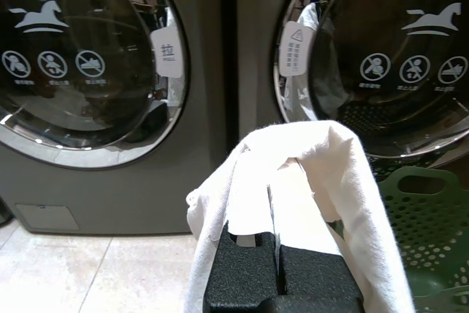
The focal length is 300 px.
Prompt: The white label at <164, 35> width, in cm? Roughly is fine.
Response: 5 cm

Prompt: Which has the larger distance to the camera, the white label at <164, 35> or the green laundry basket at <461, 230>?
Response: The green laundry basket

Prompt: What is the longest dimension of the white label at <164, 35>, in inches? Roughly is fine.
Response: 4 in

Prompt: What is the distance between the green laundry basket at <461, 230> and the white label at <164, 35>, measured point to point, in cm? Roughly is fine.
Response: 80 cm

